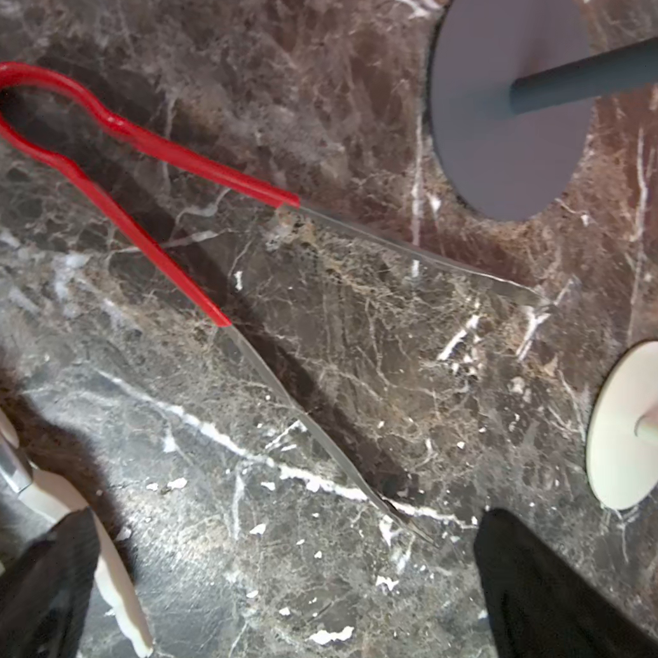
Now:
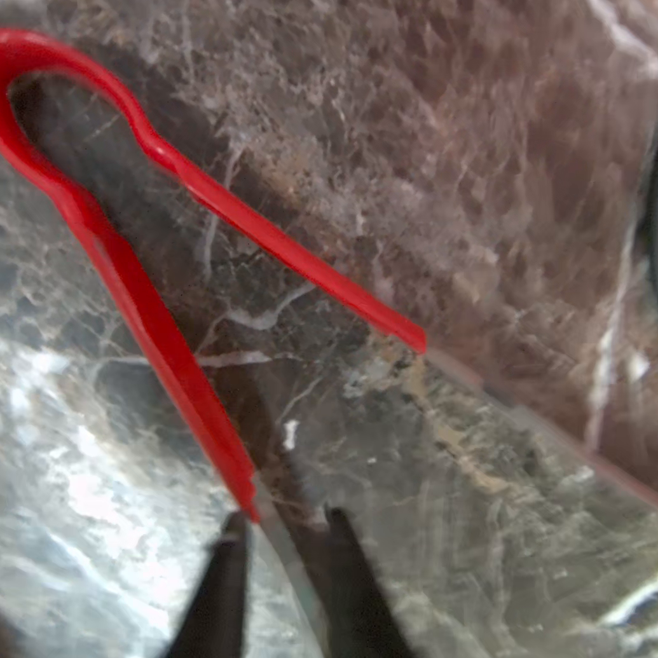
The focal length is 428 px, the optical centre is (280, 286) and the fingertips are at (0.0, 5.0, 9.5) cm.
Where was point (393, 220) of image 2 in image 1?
[278, 133]
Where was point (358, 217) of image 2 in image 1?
[256, 133]
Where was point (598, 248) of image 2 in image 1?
[401, 134]
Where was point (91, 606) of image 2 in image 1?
[134, 411]
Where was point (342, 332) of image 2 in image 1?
[259, 209]
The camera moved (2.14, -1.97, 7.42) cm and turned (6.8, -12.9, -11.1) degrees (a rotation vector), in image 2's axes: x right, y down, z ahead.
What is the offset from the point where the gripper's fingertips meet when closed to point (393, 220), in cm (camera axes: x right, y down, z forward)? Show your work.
In image 1: (278, 133)
Lens distortion: small, but non-square pixels can throw off triangulation
Depth: about 13.0 cm
Right of the camera = (x - centre x) * depth / focal length = (393 - 280) * 13.0 / 428 = 3.4 cm
Down from the camera = (y - centre y) * depth / focal length = (220 - 286) * 13.0 / 428 = -2.0 cm
Offset = (right, down, depth) - fingertips = (3.4, -2.0, 13.0) - (0.0, 5.0, 9.5) = (3.4, -7.0, 3.5) cm
If I closed now, would that point be between the fingertips? no
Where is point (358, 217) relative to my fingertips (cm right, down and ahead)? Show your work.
In image 1: (256, 133)
Lens distortion: small, but non-square pixels can throw off triangulation
Depth: about 12.8 cm
Right of the camera: about 2.4 cm
Down from the camera: about -1.9 cm
Offset = (right, down, depth) - fingertips = (2.4, -1.9, 12.8) - (0.0, 5.0, 9.5) = (2.4, -6.9, 3.3) cm
If I closed now, would that point be between the fingertips? no
